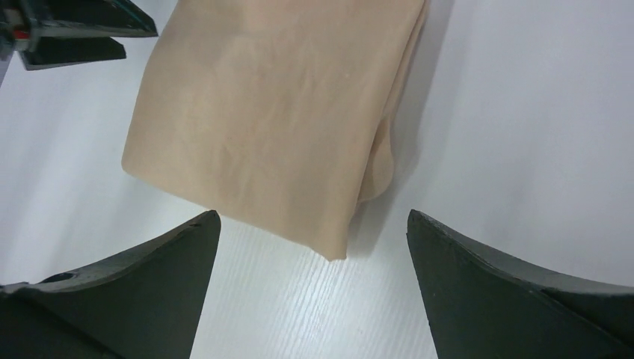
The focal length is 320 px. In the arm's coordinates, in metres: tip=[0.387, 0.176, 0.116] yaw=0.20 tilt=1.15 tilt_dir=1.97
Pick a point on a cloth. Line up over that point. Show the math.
Cloth: at (276, 74)
Going straight down, the gripper lands at: (369, 232)
Error right in the image ~ -0.062 m
Error up in the image ~ 0.126 m
Image right, in the arm's axes = (cos(yaw), sin(yaw)) = (cos(0.20), sin(0.20)) = (0.980, 0.199)
Image up, in the arm's axes = (-sin(yaw), cos(yaw)) = (-0.199, 0.980)
Move = error right * image right + error up * image up = -0.062 * (0.980, 0.199) + 0.126 * (-0.199, 0.980) = (-0.086, 0.111) m
New position = tip + move = (0.387, 0.176) + (-0.086, 0.111) = (0.301, 0.287) m
Length of the move = sqrt((-0.086)**2 + 0.111**2) = 0.140 m
Already lined up (within 0.02 m)? 0.140 >= 0.02, so no
